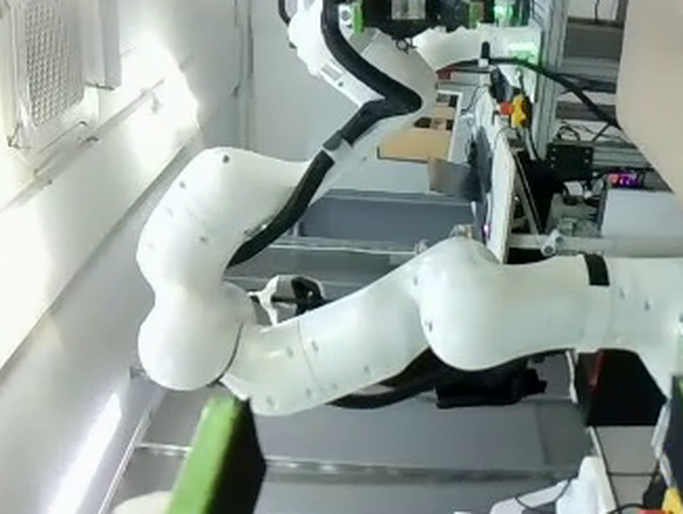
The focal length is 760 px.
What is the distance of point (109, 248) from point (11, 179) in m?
0.987

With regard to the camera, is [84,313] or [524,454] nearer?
[84,313]

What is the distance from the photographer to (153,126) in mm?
4109

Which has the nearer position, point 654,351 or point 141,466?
point 654,351

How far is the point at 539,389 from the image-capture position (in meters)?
3.269

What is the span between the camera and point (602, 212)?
2418 mm

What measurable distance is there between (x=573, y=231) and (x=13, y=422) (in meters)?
2.201

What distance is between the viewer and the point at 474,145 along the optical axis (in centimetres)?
313.7

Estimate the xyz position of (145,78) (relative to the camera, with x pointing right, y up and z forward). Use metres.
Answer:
(-1.072, 0.941, 3.901)

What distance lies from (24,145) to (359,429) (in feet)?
7.475

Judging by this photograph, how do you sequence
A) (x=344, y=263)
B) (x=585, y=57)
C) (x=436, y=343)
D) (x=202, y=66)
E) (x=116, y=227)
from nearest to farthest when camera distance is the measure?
(x=436, y=343) < (x=585, y=57) < (x=116, y=227) < (x=202, y=66) < (x=344, y=263)

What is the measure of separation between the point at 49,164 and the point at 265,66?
326.6 cm

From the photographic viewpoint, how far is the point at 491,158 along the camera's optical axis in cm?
274.0

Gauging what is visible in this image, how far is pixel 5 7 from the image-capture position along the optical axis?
2438 mm

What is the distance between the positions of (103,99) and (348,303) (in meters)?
2.924

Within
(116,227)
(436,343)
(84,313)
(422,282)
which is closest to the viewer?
(436,343)

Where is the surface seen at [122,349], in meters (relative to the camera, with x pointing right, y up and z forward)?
(-1.142, -0.488, 3.801)

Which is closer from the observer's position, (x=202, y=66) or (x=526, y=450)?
(x=526, y=450)

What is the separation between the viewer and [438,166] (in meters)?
3.082

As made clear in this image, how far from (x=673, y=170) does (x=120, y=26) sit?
3.233 m

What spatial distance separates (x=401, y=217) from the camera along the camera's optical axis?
18.922 feet

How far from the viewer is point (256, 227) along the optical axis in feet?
3.038

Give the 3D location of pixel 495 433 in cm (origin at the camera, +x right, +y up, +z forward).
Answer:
(81.8, -96.5, 395.6)
